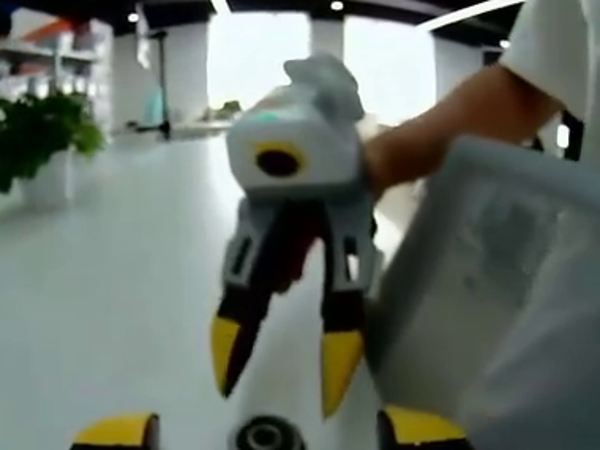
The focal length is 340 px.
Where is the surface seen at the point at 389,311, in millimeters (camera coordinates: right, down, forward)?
(80, 75, 282)

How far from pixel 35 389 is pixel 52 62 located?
3.701 meters

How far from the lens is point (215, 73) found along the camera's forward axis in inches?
185.57

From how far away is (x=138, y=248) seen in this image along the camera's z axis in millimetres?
427

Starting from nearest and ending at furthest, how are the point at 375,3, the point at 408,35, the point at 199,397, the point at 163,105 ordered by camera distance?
the point at 199,397, the point at 163,105, the point at 375,3, the point at 408,35

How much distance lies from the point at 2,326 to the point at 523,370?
449 millimetres

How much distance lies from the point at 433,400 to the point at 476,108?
0.882 feet

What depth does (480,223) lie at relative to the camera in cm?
22.3

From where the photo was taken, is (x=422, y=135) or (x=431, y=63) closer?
(x=422, y=135)

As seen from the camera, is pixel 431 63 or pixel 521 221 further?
pixel 431 63

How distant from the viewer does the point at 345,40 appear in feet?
15.644

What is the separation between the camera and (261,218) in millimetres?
217

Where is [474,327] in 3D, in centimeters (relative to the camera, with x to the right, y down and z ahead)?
(11.9, 6.5, 19.8)

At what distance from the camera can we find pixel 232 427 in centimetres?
18.1

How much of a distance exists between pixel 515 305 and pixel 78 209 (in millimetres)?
744

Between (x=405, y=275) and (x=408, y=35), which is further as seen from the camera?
(x=408, y=35)

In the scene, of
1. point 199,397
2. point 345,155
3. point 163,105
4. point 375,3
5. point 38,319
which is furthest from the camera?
point 375,3

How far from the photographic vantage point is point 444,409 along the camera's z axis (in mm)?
185

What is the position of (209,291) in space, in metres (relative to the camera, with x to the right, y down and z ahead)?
(-0.093, 0.068, 0.333)

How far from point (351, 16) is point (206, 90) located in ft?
8.622

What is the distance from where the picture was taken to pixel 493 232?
21.1 centimetres

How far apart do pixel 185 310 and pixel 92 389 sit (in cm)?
12.3

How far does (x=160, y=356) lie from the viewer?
236mm
